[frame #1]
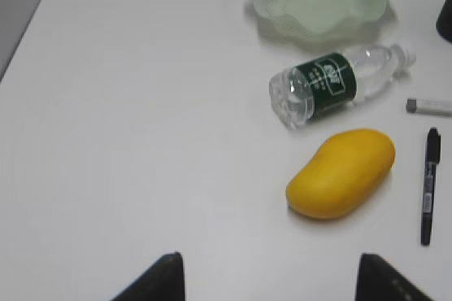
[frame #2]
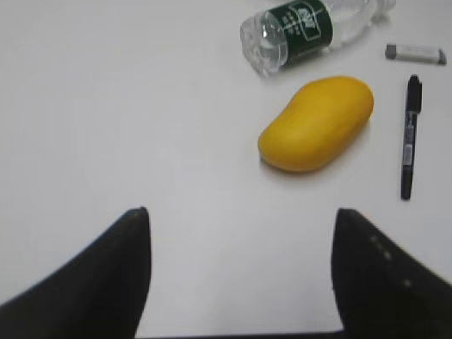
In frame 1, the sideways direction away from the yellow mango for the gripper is left.
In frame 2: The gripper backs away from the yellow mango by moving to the left.
